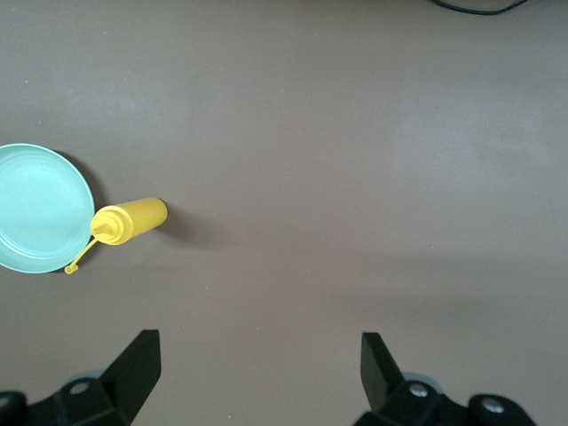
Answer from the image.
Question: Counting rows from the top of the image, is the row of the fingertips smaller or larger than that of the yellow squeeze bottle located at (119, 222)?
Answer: The row number is larger for the fingertips.

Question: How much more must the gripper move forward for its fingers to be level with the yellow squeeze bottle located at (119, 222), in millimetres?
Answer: Approximately 247 mm.

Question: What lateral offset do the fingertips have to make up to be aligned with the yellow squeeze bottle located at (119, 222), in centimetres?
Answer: Roughly 18.4 cm left for the yellow squeeze bottle located at (119, 222).

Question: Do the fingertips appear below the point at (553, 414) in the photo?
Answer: No.

